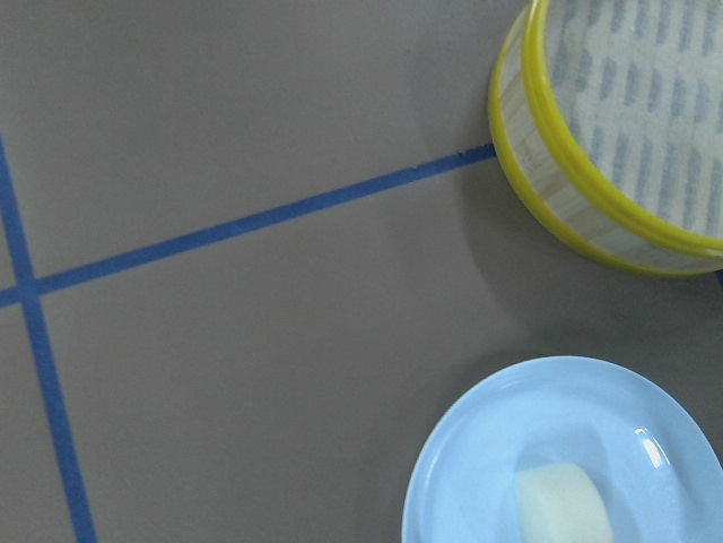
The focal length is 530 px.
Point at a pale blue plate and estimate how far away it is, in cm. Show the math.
Pixel: (585, 412)
Endpoints: (423, 449), (711, 449)
Span in pixels = 711 − 423 = 288 px
True span ≈ 16.0 cm
Depth = focal length × true span ÷ span in pixels = 530 × 16.0 ÷ 288 = 29.4 cm
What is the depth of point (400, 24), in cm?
34.3
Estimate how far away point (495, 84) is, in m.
0.32
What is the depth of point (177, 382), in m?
0.29
